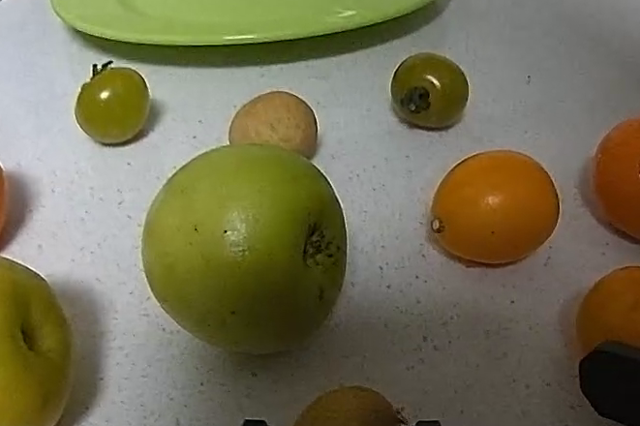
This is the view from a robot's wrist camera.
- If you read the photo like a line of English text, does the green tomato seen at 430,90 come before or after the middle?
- After
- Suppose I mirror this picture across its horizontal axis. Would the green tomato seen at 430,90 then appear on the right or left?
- Right
